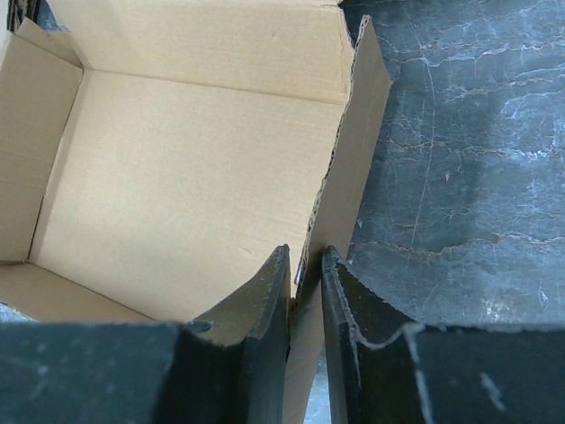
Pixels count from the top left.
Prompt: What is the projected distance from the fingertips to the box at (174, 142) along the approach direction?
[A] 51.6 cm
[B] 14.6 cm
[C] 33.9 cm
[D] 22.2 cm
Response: B

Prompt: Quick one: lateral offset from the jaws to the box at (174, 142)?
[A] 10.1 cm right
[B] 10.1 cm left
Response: B

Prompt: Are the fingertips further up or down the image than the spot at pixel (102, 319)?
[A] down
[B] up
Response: B

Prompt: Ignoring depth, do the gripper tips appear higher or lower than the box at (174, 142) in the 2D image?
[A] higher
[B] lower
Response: B

